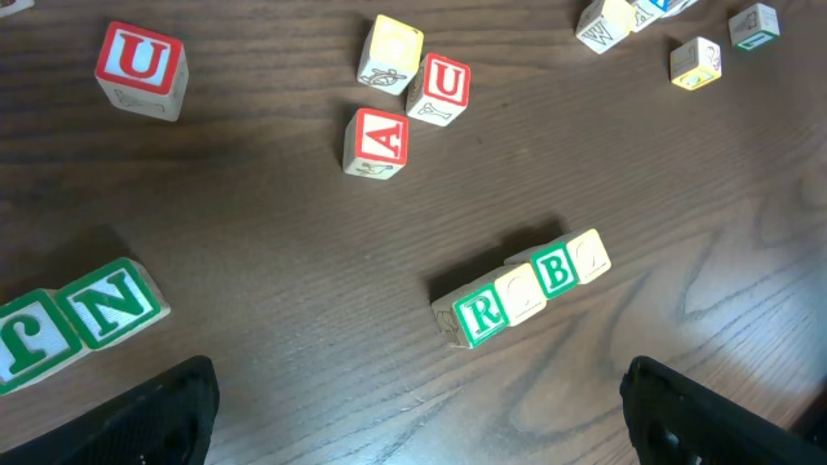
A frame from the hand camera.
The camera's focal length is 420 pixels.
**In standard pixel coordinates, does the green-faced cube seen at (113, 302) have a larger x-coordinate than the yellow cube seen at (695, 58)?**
no

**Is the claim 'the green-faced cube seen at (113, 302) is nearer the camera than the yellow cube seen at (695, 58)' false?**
no

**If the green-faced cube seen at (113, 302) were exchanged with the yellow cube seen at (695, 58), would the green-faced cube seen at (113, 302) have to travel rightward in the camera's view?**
yes

